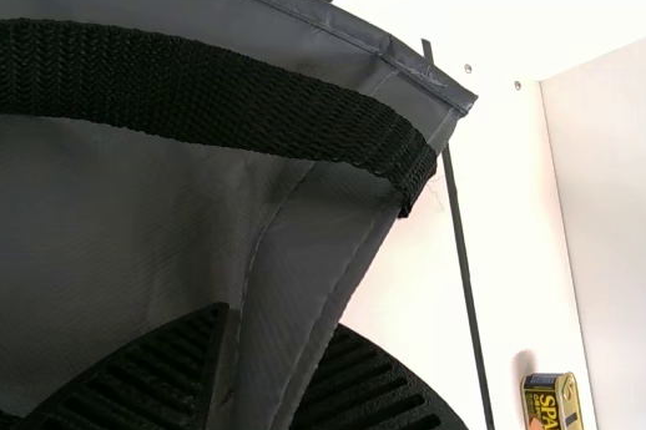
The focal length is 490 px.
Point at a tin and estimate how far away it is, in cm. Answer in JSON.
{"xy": [554, 415], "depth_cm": 58.8}
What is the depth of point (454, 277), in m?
0.557
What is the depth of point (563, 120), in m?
0.741
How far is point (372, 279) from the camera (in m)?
0.473
